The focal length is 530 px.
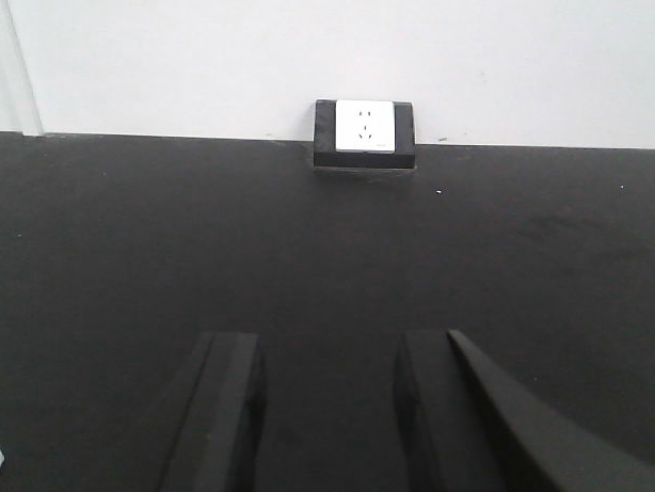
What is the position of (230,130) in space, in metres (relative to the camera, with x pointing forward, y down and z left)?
(0.812, -0.178, 0.149)

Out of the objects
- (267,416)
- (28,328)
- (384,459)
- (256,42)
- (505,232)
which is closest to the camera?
(384,459)

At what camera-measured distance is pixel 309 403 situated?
0.422m

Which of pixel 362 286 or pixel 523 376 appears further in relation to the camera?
pixel 362 286

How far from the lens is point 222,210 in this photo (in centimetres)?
64.7

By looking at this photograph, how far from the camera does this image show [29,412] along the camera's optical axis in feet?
1.339

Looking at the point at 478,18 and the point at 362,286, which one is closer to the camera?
the point at 362,286

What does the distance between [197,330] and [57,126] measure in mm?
512

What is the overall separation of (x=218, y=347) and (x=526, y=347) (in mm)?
425

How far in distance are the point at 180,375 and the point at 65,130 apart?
0.829 metres

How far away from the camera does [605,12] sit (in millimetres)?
708

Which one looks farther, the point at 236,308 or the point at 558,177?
the point at 558,177

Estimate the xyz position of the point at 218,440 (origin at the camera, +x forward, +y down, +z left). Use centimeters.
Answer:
(8.2, 3.0, 1.7)

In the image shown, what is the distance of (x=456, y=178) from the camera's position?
731 millimetres

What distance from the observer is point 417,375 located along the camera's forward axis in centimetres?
9.8

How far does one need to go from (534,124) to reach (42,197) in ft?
2.286

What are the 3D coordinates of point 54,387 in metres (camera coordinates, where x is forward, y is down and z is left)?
(0.427, 0.113, 0.216)

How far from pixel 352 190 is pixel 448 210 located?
0.418 ft

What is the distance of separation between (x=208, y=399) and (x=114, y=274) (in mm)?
490

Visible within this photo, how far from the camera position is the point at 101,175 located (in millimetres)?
708

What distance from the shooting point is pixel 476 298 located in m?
0.529

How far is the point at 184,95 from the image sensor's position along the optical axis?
2.558 ft

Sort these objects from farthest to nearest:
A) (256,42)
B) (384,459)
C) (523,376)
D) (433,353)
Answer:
(256,42), (523,376), (384,459), (433,353)
